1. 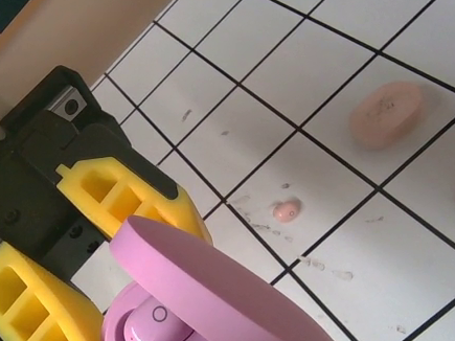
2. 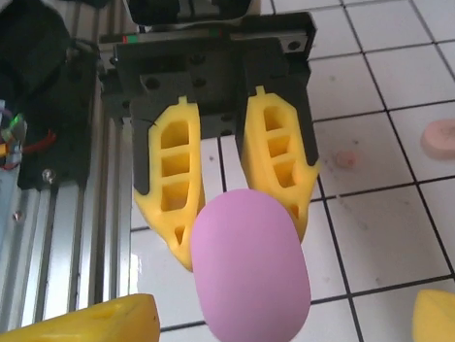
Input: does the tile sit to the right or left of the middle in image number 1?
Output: Right
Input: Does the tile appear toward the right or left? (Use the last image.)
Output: Right
